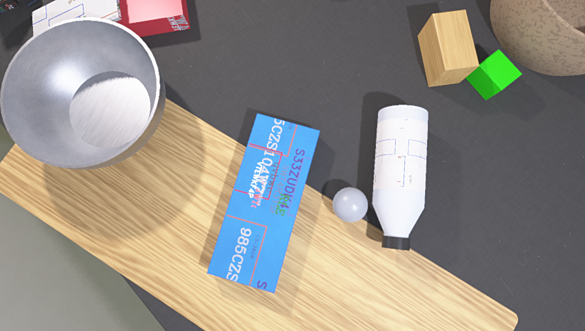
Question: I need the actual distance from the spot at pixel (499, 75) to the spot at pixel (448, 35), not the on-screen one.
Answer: 7.8 cm

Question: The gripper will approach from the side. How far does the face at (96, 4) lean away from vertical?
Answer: 70 degrees

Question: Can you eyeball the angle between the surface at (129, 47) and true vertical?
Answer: 28 degrees

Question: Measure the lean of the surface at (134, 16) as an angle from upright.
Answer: 90 degrees

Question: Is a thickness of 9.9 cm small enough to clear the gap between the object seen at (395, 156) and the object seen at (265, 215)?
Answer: No

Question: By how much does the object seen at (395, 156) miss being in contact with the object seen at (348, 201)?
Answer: 0.5 cm

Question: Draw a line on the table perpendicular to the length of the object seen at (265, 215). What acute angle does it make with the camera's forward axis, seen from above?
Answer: 74 degrees

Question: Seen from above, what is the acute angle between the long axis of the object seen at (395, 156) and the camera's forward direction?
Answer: 4 degrees

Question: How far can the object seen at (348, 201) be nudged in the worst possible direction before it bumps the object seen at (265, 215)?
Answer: 3.6 cm

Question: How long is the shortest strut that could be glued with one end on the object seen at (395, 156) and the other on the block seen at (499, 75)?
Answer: 8.7 cm

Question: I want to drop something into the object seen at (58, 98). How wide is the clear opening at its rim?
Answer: 16.2 cm

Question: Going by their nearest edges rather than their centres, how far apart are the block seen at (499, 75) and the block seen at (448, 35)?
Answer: 0.8 cm

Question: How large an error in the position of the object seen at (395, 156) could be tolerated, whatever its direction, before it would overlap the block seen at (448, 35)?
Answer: 5.0 cm

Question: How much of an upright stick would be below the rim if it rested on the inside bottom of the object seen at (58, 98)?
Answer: 6.2 cm

